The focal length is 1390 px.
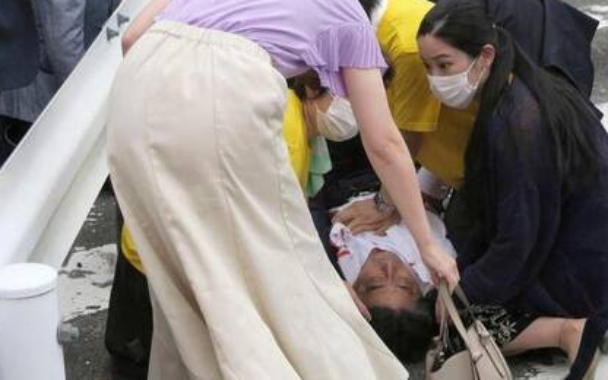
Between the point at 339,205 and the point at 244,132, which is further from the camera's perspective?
the point at 339,205

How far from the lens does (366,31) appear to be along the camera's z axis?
343cm

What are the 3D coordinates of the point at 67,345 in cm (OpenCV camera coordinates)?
(-72, 48, 430)

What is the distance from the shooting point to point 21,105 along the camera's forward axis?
496 cm

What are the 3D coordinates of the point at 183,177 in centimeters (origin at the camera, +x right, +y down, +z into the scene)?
(-28, -3, 323)

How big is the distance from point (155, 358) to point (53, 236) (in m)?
0.41

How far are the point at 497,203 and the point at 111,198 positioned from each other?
210 cm

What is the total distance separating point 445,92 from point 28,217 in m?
1.31

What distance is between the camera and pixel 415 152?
4.46 m

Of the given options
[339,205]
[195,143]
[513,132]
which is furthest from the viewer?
[339,205]

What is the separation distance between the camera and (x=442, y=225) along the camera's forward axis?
176 inches

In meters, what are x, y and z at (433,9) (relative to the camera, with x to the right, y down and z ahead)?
(0.37, -0.52, 4.01)

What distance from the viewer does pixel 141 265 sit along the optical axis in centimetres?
372

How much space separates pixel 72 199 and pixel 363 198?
1.18 metres

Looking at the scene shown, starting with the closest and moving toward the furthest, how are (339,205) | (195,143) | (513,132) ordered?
(195,143)
(513,132)
(339,205)

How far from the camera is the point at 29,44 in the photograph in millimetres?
3909

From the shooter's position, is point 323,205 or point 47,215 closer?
point 47,215

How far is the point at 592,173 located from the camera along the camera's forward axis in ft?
13.0

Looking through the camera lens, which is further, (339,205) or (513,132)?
(339,205)

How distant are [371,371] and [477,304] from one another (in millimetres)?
706

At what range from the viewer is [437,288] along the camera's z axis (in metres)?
3.72

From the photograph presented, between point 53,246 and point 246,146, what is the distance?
25.1 inches

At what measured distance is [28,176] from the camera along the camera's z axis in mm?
3455
